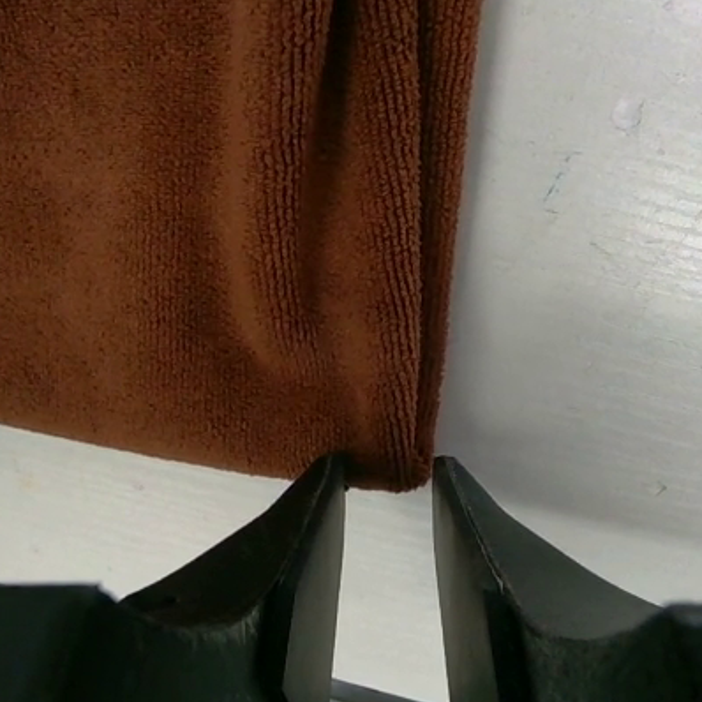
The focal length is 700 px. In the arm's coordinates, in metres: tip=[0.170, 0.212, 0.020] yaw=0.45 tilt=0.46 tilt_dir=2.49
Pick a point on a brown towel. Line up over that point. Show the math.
Brown towel: pixel (138, 194)
Spot straight below the gripper: (388, 470)
Gap right in the picture ≈ -0.050 m
Gap up in the picture ≈ 0.056 m
Picture right, in the arm's axes = (cos(yaw), sin(yaw)) = (cos(0.45), sin(0.45)) = (0.900, 0.435)
Picture up, in the arm's axes = (-sin(yaw), cos(yaw)) = (-0.435, 0.900)
Move = gap right × picture right + gap up × picture up = -0.050 × (0.900, 0.435) + 0.056 × (-0.435, 0.900) = (-0.069, 0.029) m
Target = tip + move = (0.170, 0.212) + (-0.069, 0.029) = (0.101, 0.241) m
Distance to move = √((-0.069)² + 0.029²) = 0.075 m
Already lined up (within 0.02 m)? 0.075 ≥ 0.02, so no
